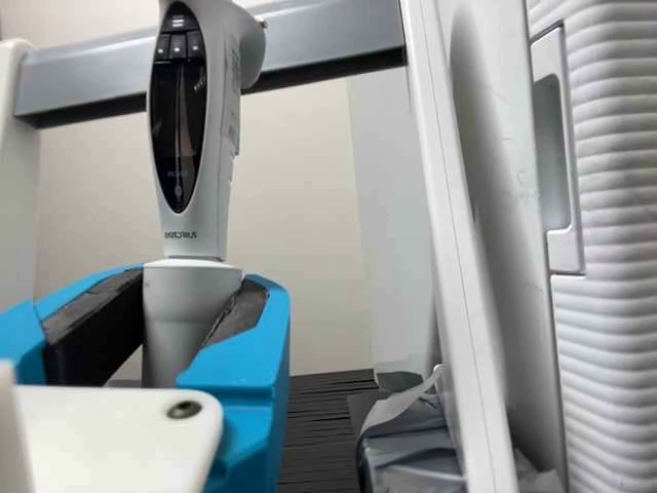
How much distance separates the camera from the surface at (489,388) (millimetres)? 201
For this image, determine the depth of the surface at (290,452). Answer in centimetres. 48.0
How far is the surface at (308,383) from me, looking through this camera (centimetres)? 72.0
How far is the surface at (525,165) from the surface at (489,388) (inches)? 4.4
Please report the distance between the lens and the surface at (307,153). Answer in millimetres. 899
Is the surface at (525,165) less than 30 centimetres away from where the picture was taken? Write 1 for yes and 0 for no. 1
